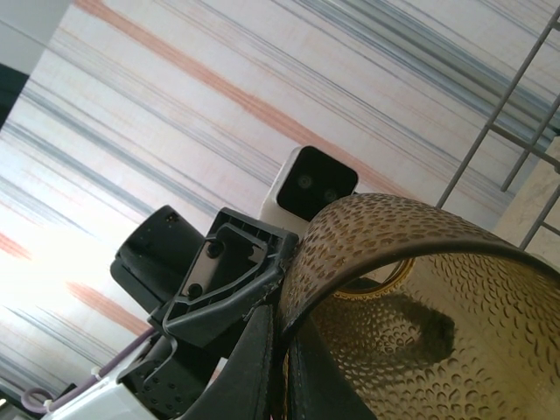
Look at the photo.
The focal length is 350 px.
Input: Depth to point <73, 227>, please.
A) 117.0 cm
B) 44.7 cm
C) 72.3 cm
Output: C
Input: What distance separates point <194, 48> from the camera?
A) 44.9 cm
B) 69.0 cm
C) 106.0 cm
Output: B
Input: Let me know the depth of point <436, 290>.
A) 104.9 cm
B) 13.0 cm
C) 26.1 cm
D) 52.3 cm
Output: B
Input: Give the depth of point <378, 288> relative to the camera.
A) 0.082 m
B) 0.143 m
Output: B
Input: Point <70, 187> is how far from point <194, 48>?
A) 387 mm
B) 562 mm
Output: A
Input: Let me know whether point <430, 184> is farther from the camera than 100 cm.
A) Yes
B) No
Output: B
